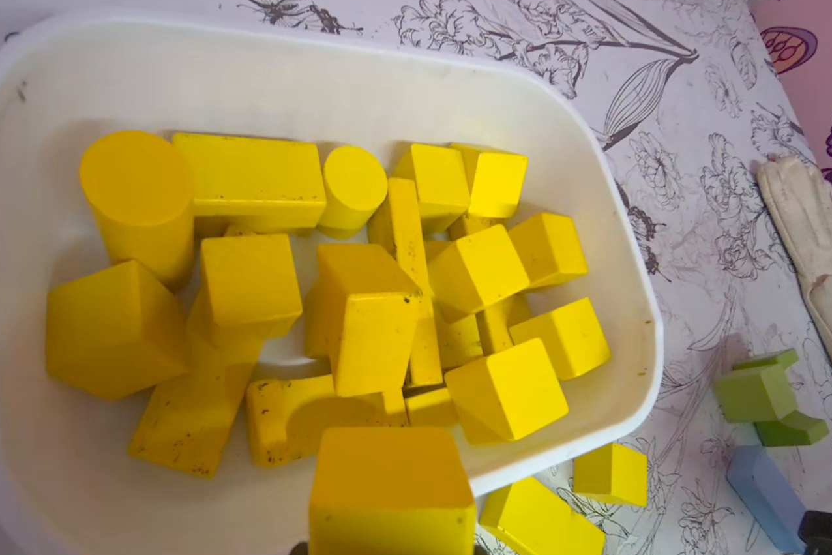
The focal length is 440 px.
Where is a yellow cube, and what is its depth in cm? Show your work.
Pixel: (389, 480)
Edge pixels: (309, 542), (473, 542)
Apparent size = 473 - 309 = 164 px
Physical size ≈ 2.9 cm
Distance from the camera = focal length · physical size / apparent size = 440 · 2.9 / 164 = 7.8 cm
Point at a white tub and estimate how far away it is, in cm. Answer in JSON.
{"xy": [261, 73], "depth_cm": 16.6}
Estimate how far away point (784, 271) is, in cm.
39.6
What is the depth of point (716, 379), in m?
0.31
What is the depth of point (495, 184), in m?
0.22
